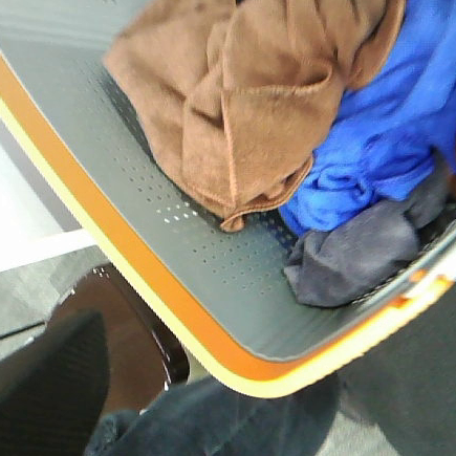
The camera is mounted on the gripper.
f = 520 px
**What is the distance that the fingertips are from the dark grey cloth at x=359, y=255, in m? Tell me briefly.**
Around 0.211 metres, I'd say.

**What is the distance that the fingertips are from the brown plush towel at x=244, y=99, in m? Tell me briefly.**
Around 0.216 metres, I'd say.

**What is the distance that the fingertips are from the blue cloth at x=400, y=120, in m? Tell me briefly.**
Around 0.214 metres, I'd say.

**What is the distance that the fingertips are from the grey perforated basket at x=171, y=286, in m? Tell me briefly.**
Around 0.192 metres, I'd say.

